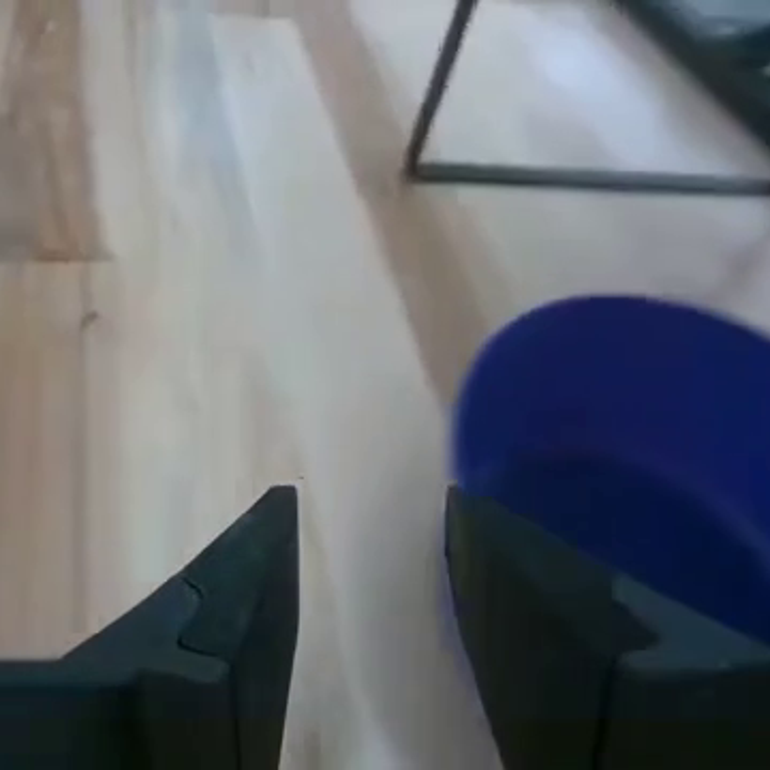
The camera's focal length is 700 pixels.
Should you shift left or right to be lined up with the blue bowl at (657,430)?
right
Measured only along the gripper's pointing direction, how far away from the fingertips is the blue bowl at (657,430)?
5.5 centimeters
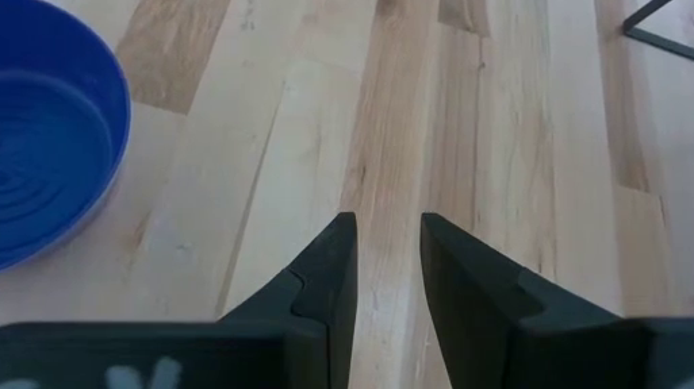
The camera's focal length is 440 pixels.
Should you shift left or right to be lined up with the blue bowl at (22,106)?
left
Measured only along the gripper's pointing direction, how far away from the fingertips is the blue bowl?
10.0 centimeters
